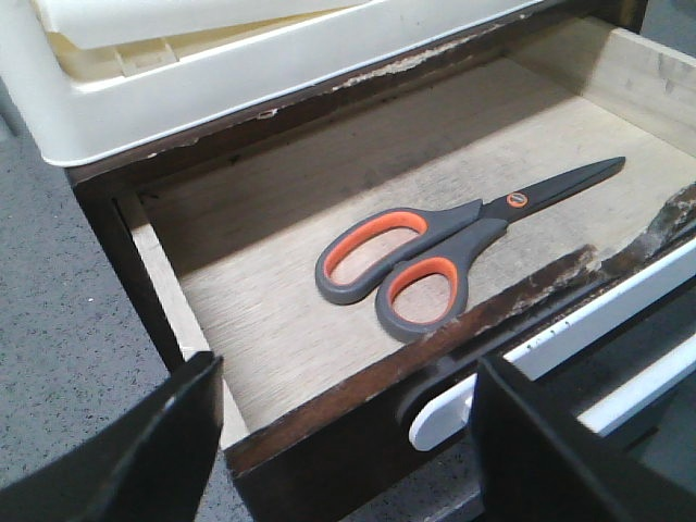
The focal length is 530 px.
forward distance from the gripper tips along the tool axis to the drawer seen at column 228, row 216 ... 8 in
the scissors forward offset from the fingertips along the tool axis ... 7 in
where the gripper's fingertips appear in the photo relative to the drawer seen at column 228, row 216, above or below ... below
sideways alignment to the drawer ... 3 in to the left
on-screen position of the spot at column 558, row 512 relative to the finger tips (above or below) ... below
